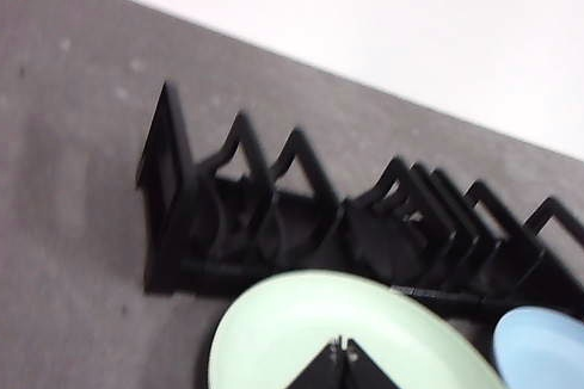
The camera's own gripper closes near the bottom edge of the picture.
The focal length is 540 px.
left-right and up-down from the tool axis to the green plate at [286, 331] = 3.6 cm to the left / 9.6 cm down
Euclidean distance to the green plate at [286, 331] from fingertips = 21.9 cm
